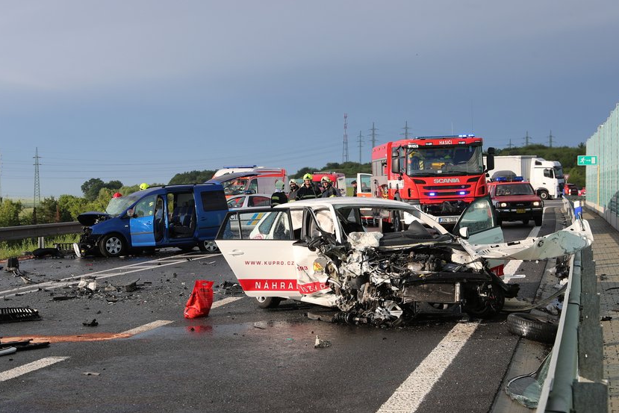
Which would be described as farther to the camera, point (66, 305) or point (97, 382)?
point (66, 305)

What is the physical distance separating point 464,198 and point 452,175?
0.77m

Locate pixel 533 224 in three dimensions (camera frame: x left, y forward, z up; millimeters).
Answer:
(-8650, 28571, -695)

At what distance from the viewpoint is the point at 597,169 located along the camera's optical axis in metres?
36.9

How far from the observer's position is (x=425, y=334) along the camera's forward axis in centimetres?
807

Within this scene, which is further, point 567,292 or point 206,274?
point 206,274

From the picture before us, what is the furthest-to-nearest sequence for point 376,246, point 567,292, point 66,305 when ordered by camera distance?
1. point 66,305
2. point 376,246
3. point 567,292

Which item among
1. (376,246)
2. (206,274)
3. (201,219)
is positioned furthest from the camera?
(201,219)

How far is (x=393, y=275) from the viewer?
8361 mm

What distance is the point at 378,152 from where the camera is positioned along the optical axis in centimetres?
2802

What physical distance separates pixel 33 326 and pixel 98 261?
9340 mm

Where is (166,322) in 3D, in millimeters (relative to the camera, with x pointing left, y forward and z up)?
(1835, 9325, -1481)

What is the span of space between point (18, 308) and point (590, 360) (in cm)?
812

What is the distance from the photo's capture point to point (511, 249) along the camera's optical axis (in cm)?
876

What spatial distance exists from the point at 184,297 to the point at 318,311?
8.85ft

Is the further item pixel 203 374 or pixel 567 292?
pixel 203 374

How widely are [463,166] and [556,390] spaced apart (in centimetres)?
1979

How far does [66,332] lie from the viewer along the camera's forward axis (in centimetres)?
869

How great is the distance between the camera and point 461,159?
71.9 ft

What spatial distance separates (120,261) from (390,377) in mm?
13165

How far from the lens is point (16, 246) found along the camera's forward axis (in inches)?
961

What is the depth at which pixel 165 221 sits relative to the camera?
777 inches

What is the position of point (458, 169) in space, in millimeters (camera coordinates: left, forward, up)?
(-4396, 21859, 1081)
